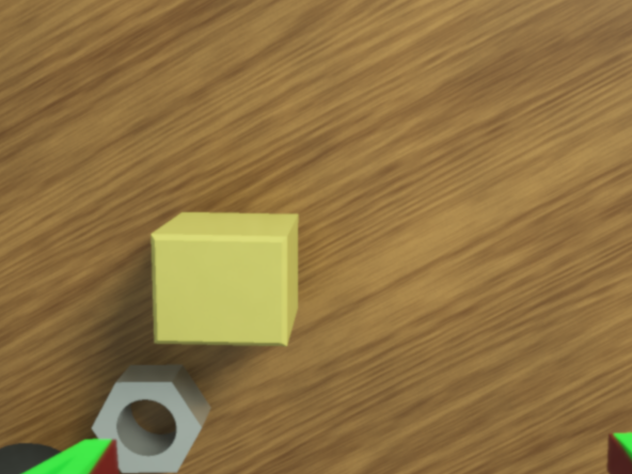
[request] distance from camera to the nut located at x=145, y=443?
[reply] I'd say 27.6 cm.
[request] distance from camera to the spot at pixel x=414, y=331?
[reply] I'd say 27.2 cm.
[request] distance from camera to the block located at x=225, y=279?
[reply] I'd say 22.8 cm.
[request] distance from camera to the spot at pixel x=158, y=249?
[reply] I'd say 22.7 cm.
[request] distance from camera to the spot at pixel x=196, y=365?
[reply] I'd say 27.9 cm.
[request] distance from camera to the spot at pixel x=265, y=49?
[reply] I'd say 25.8 cm.
